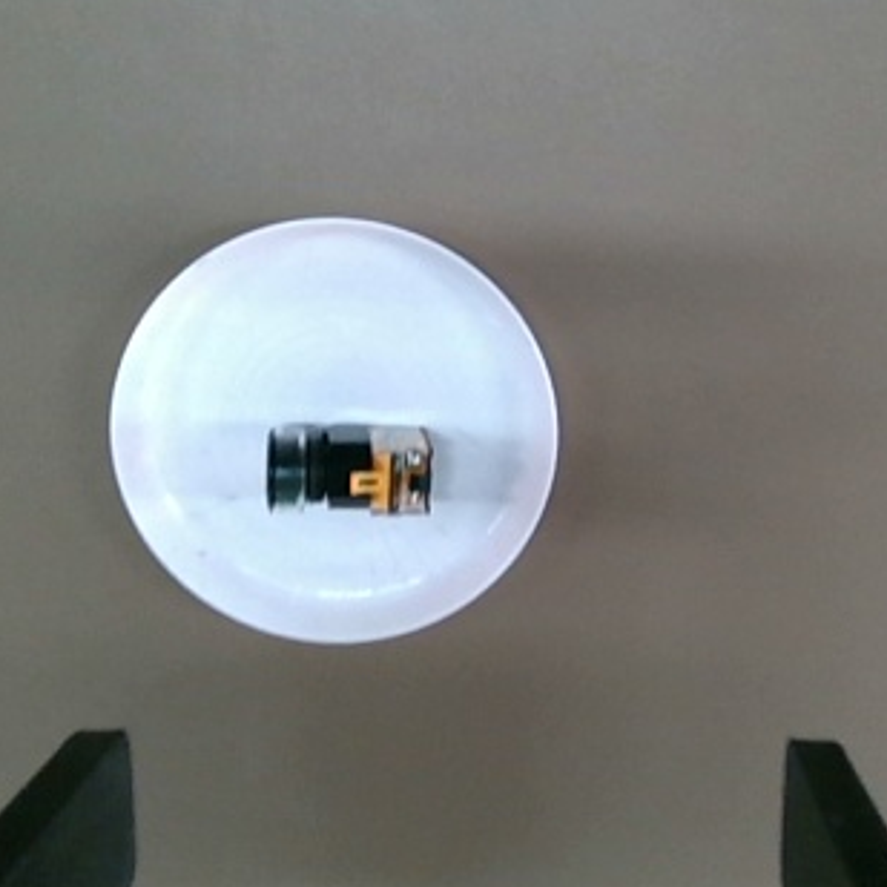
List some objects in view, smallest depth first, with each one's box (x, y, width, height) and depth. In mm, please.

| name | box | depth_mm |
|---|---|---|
| black cylindrical push button | [267, 425, 166, 89] | 450 |
| white plate | [112, 218, 445, 425] | 467 |

